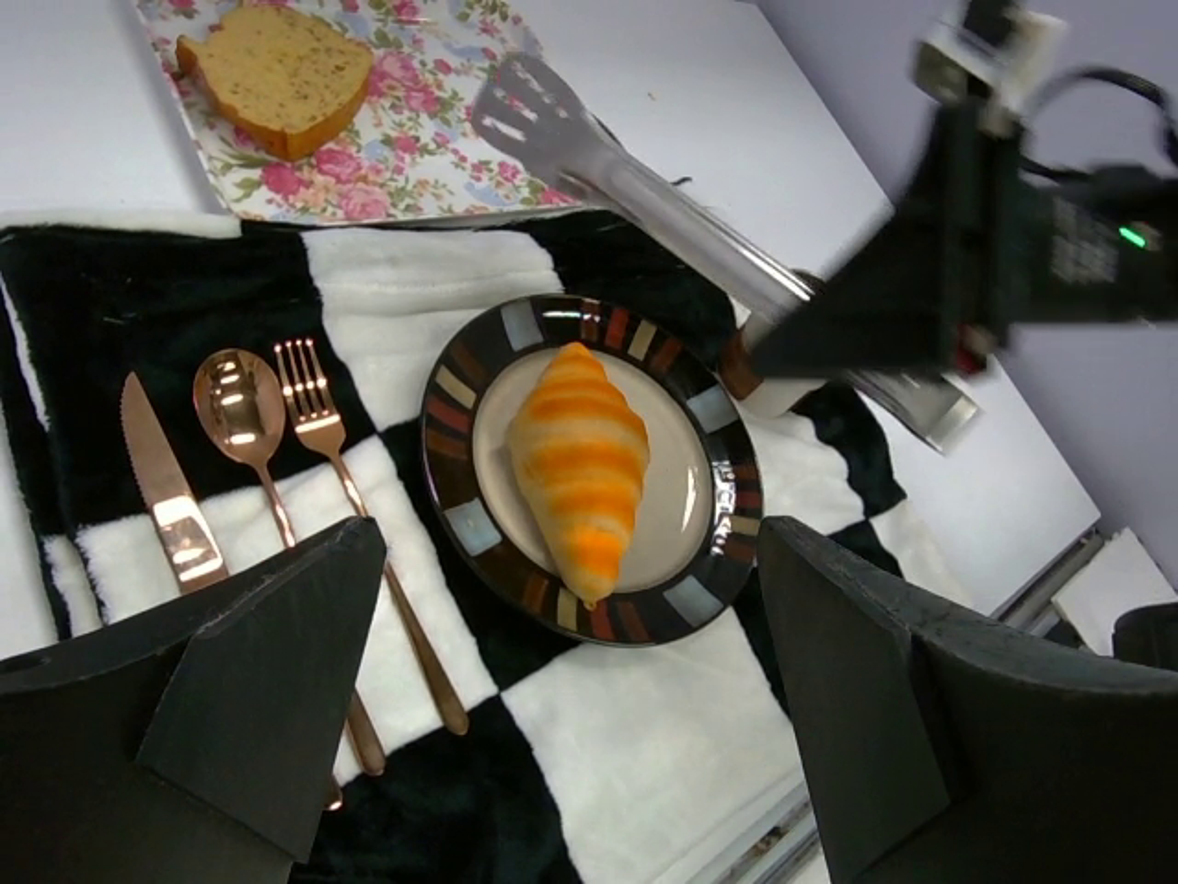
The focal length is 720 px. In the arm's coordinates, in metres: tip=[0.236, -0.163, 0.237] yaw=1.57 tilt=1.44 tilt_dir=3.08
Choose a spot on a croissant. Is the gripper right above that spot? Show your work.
Croissant: pixel (578, 446)
Where the gripper would land: (365, 714)
Error right in the image ≈ 0.080 m
Error up in the image ≈ 0.132 m
Image right, in the arm's axes = (cos(yaw), sin(yaw)) = (cos(1.57), sin(1.57)) = (0.001, 1.000)
Image up, in the arm's axes = (-sin(yaw), cos(yaw)) = (-1.000, 0.001)
Move = error right × image right + error up × image up = 0.080 × (0.001, 1.000) + 0.132 × (-1.000, 0.001) = (-0.132, 0.080) m
Goal = tip + move = (0.236, -0.163) + (-0.132, 0.080) = (0.104, -0.083) m
Distance to move = √((-0.132)² + 0.080²) = 0.154 m
Lined up (within 0.02 m)? 0.154 ≥ 0.02, so no
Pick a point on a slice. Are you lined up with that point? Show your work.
Slice: pixel (280, 72)
Where the gripper would land: (365, 714)
Error right in the image ≈ -0.113 m
Error up in the image ≈ 0.359 m
Image right, in the arm's axes = (cos(yaw), sin(yaw)) = (cos(1.57), sin(1.57)) = (0.001, 1.000)
Image up, in the arm's axes = (-sin(yaw), cos(yaw)) = (-1.000, 0.001)
Move = error right × image right + error up × image up = -0.113 × (0.001, 1.000) + 0.359 × (-1.000, 0.001) = (-0.359, -0.113) m
Goal = tip + move = (0.236, -0.163) + (-0.359, -0.113) = (-0.123, -0.276) m
Distance to move = √((-0.359)² + (-0.113)²) = 0.376 m
Lined up (within 0.02 m)? 0.376 ≥ 0.02, so no
